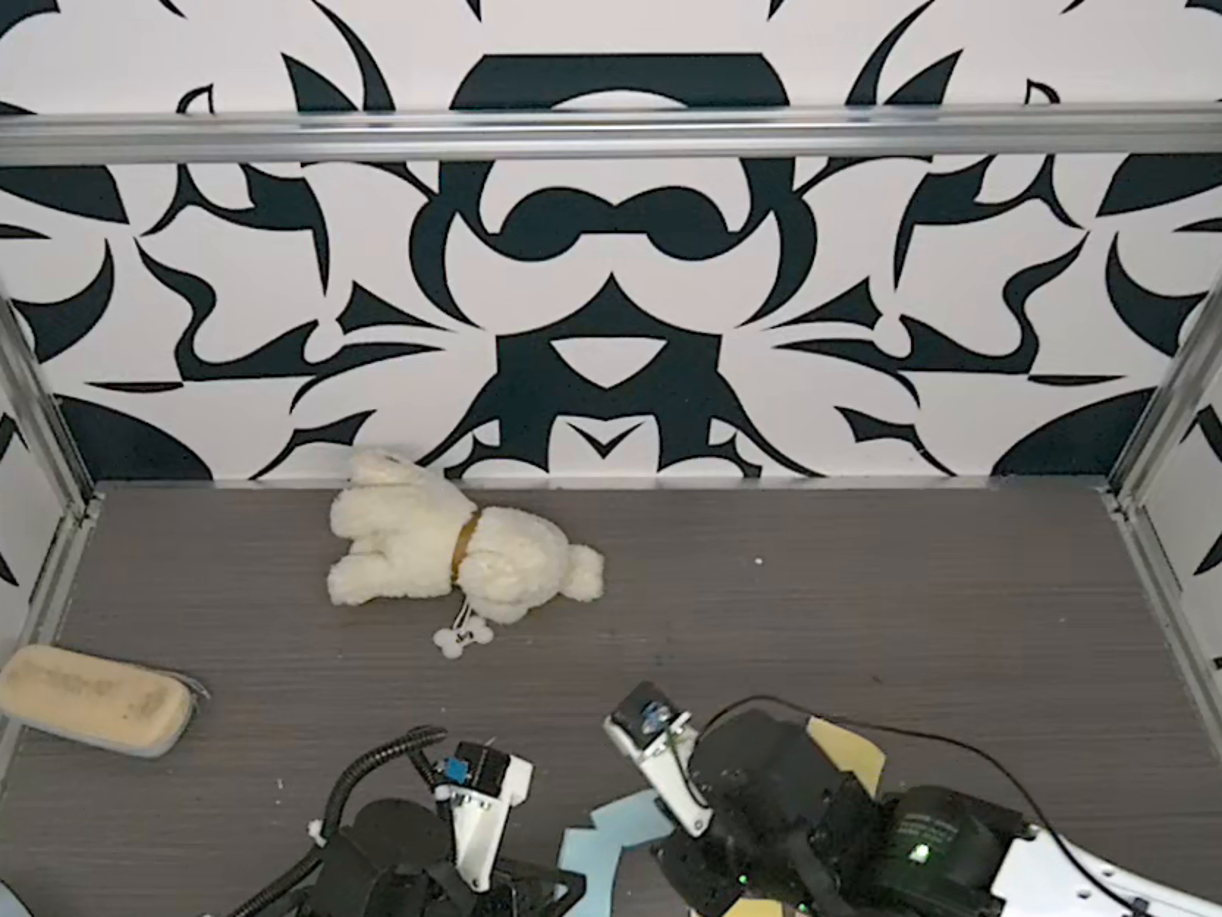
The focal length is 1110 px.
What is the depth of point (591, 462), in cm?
124.6
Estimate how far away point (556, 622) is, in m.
1.10
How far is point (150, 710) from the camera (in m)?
0.99
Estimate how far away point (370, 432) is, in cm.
120.3
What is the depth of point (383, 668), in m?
1.08
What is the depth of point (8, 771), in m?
1.04
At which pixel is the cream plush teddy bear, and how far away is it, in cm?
(398, 523), 105.4 cm
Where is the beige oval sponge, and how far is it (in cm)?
(74, 694), 99.7 cm
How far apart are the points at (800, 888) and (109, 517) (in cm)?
90.9
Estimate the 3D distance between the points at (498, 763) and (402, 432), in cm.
57.1
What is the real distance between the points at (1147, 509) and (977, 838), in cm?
88.5
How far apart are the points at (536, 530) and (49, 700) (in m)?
0.47
